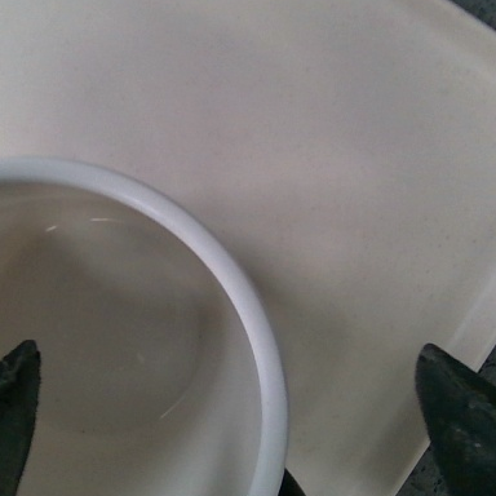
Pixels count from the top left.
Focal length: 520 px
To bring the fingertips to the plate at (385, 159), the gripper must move 6 cm right, 0 cm up and 10 cm forward.
